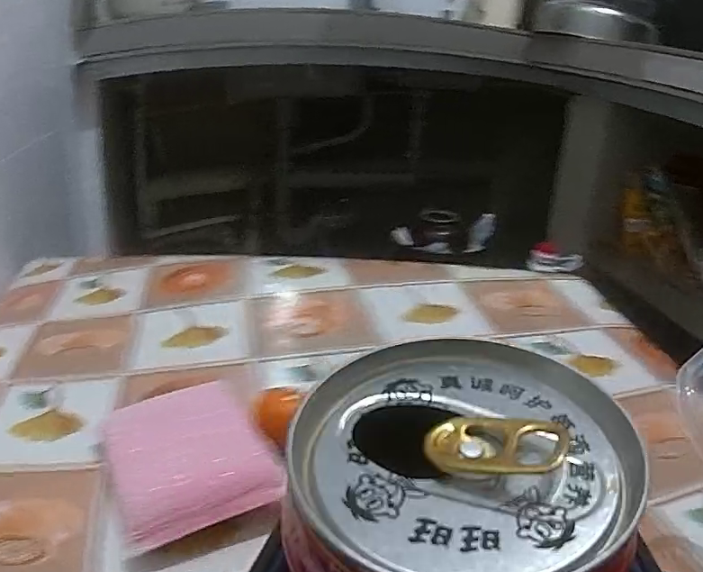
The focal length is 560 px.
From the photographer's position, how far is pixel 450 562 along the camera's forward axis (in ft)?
0.206

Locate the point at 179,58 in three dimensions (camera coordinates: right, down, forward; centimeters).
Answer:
(-33.4, -43.8, 95.7)

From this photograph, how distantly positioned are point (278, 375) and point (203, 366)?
0.178 ft

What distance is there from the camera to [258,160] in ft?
4.670

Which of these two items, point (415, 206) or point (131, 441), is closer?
point (131, 441)

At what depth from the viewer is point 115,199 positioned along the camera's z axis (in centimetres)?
115.0

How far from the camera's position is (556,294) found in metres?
0.499

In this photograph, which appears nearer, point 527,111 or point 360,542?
point 360,542

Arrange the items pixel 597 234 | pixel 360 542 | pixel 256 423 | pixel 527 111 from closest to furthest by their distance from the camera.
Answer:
1. pixel 360 542
2. pixel 256 423
3. pixel 597 234
4. pixel 527 111

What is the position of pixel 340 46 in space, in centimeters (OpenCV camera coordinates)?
(-3.6, -46.6, 100.6)

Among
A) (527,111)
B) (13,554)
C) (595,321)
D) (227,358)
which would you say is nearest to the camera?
(13,554)

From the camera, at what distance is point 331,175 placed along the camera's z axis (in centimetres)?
142.2

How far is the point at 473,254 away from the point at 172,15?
2.739ft

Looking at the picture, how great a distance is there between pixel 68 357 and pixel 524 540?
391 millimetres

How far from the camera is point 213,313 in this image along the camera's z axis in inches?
17.44

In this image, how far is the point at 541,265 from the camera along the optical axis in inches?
40.94

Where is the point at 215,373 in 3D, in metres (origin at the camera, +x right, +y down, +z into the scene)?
(-0.092, 0.056, 0.363)

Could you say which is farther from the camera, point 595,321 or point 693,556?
point 595,321

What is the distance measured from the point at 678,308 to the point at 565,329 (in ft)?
1.838

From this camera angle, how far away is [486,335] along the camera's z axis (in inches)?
16.62

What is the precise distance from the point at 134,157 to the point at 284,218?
17.55 inches

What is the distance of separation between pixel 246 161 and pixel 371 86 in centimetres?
40.6

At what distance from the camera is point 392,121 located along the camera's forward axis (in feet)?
4.518
